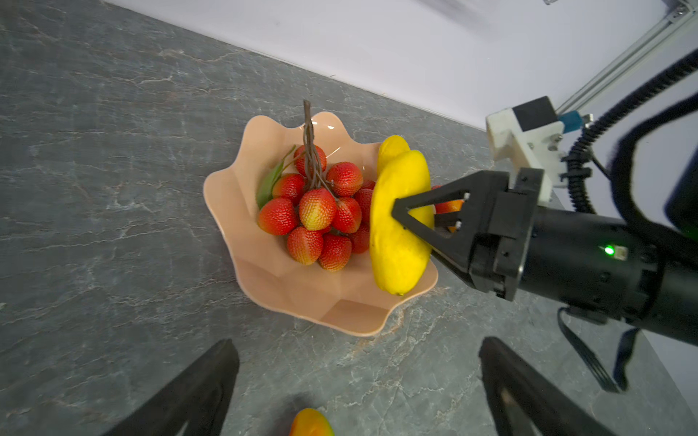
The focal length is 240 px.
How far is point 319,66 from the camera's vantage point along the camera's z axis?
51.4cm

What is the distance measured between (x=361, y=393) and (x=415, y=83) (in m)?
0.585

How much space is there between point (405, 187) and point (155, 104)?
32.5 cm

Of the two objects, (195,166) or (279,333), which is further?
(195,166)

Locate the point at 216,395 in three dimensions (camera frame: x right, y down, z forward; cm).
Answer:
(-4.7, 5.8, 8.4)

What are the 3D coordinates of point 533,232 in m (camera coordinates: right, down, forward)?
(0.114, 0.010, 0.155)

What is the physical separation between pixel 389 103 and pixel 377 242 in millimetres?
415

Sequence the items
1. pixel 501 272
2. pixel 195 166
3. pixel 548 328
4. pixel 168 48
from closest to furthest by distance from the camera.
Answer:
pixel 501 272, pixel 195 166, pixel 168 48, pixel 548 328

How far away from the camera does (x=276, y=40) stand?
463mm

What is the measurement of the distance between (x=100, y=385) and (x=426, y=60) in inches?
26.14

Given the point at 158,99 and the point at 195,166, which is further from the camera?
the point at 158,99

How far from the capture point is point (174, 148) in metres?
0.288

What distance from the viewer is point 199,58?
0.376 m

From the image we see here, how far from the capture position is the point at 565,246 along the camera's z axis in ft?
0.475

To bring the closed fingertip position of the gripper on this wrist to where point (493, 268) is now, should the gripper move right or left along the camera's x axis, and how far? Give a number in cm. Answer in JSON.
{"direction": "right", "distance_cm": 8.2}

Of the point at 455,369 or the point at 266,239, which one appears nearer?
the point at 266,239

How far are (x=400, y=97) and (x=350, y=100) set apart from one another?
17.1 centimetres

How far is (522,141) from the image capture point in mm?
191

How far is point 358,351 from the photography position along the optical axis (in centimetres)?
26.0

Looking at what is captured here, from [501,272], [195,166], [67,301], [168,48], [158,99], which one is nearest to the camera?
[501,272]

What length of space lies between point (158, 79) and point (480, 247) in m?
0.425

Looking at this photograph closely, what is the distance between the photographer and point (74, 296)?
0.634 feet

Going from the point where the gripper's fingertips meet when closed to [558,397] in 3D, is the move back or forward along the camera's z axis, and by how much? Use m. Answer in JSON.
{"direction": "back", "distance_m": 0.030}

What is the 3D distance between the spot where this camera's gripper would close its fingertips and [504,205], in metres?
0.125

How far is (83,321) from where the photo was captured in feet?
0.618

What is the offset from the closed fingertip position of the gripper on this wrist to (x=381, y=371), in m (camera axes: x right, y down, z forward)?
(0.031, 0.104, 0.166)

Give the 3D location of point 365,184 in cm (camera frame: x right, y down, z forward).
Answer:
(1.7, -3.7, 31.6)
